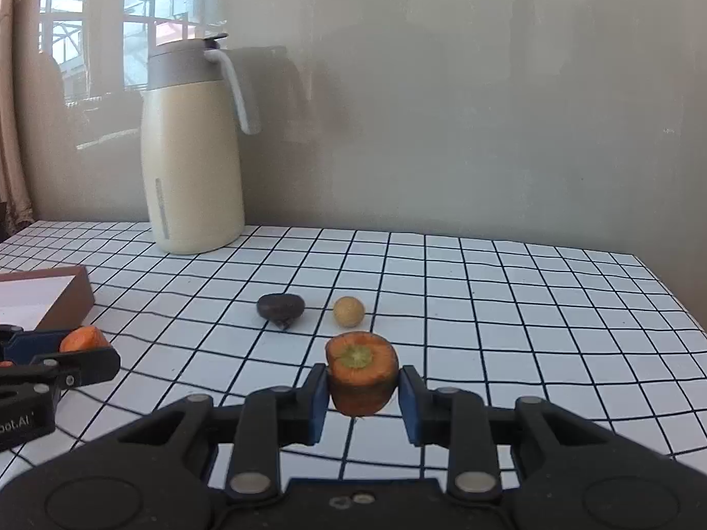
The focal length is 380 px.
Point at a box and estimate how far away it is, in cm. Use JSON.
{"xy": [35, 301], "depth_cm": 33.2}
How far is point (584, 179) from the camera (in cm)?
46.9
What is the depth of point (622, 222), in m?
0.484
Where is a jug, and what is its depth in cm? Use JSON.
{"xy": [189, 156], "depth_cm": 40.0}
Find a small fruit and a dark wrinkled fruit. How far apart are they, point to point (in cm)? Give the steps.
Small fruit: at (349, 311), depth ≈ 32.5 cm
Dark wrinkled fruit: at (281, 308), depth ≈ 32.2 cm
Difference across the image ≈ 5.8 cm
Depth difference = 32.5 - 32.2 = 0.3 cm
Straight-line distance = √(difference across the image² + depth difference²) = √(5.8² + 0.3²) = 5.8 cm
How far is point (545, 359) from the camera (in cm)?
29.4
